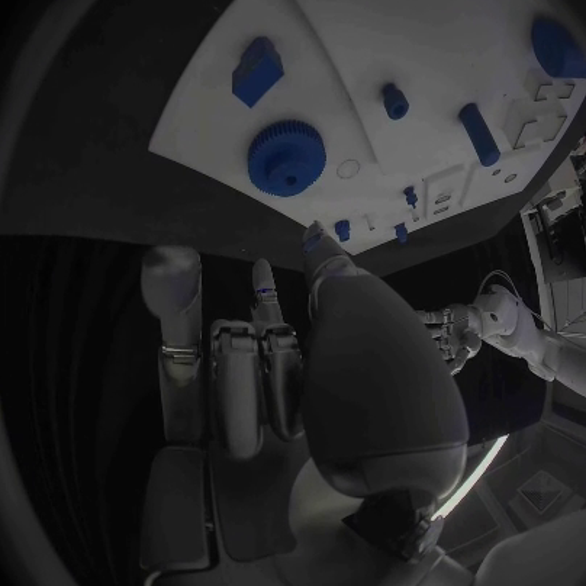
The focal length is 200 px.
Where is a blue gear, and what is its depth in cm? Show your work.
Pixel: (285, 158)
Edge pixels: (287, 121), (287, 196)
Span in the image = 196 - 121 = 75 px
Actual span ≈ 4.7 cm
Depth = focal length · actual span / span in the image = 200 · 4.7 / 75 = 12.5 cm
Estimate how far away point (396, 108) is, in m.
0.083
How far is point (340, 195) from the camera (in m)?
0.201
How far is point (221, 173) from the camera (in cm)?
13.3
